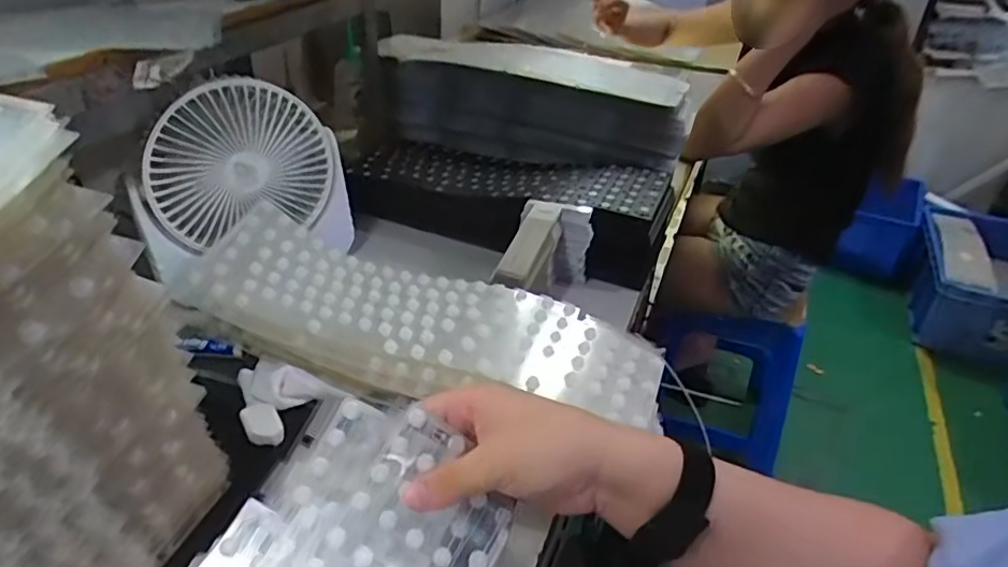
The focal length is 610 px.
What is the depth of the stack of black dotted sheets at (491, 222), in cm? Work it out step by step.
Edge pixels: (353, 164), (661, 247)
Real size ≈ 36.9 cm
Size in pixels = √((661 − 353)² + (247 − 164)²) = 319 px
Depth = focal length × real size ÷ size in pixels = 610 × 36.9 ÷ 319 = 70.6 cm
